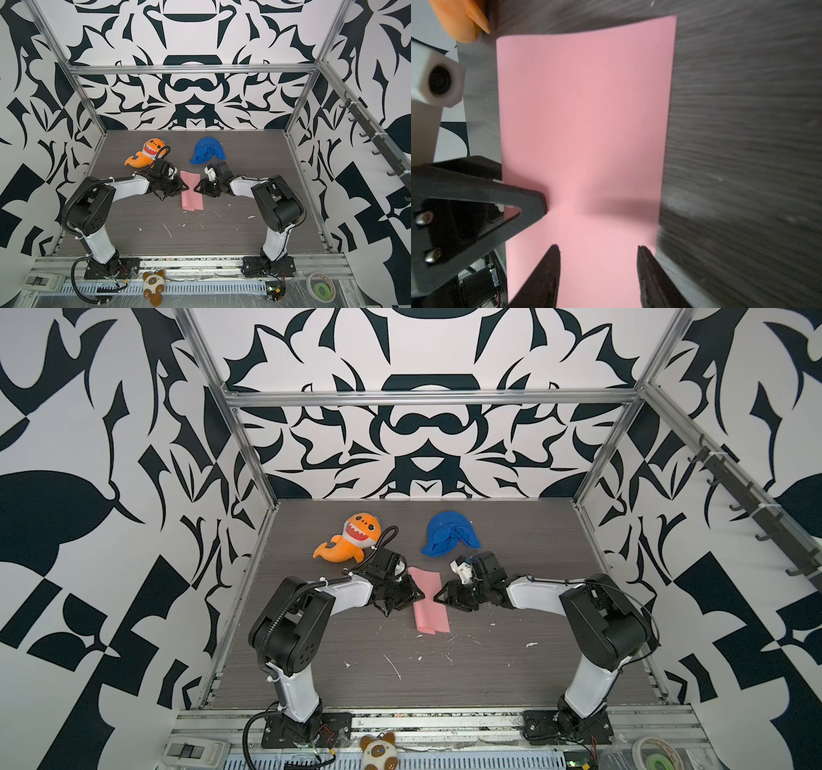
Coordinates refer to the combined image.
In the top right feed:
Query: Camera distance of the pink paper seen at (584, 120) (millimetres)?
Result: 106 mm
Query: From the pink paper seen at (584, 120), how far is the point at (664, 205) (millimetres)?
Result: 66 mm
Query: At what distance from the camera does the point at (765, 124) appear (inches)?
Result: 2.7 in
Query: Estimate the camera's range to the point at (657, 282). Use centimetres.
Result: 6.6 cm
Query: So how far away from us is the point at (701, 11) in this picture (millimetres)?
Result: 75 mm
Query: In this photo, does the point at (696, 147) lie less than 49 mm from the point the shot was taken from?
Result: No
